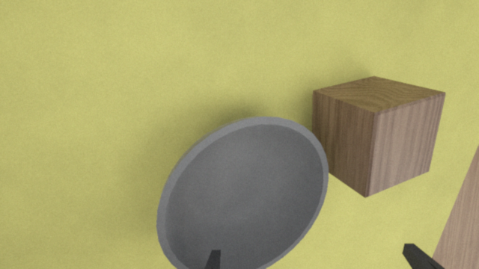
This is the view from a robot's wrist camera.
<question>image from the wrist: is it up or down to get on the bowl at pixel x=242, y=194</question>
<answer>Up from the camera's view.</answer>
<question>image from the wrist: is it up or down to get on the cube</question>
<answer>Up from the camera's view.</answer>
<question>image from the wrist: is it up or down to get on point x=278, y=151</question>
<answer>Up from the camera's view.</answer>
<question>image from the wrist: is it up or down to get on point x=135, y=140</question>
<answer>Up from the camera's view.</answer>
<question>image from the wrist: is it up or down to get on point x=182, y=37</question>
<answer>Up from the camera's view.</answer>
